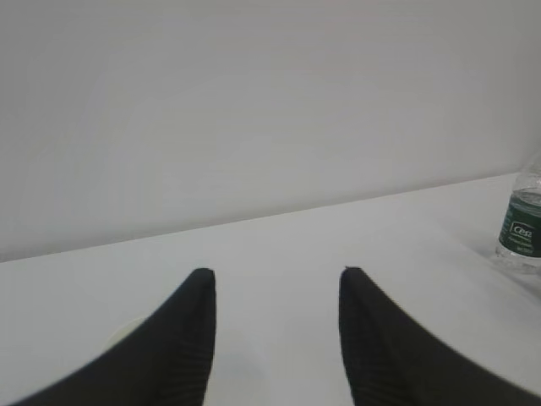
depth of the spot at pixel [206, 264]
0.502 m
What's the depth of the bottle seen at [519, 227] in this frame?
0.470 m
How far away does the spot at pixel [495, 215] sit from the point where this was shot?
0.656 m
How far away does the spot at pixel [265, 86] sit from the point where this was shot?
0.553 m
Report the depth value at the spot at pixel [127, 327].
0.290 m
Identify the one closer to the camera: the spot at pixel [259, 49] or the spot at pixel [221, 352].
the spot at pixel [221, 352]
